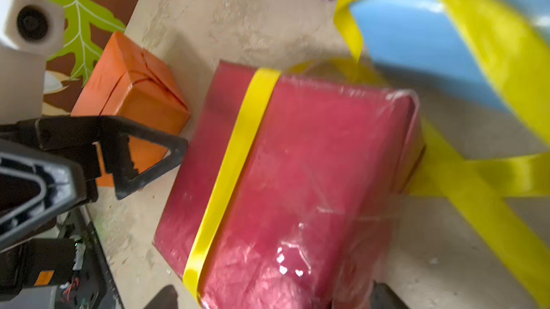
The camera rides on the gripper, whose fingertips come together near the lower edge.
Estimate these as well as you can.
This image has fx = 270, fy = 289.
Question: How far is the yellow ribbon located at (264, 77) from the fingertips, broken down into sideways, up-down and forward-back?
Answer: You'd move 0.6 centimeters to the left, 5.2 centimeters up and 9.4 centimeters forward.

Question: Which side of the fingers is the red box located at (296, 259) on, and how far over?
Answer: 1.0 centimeters to the right, more or less.

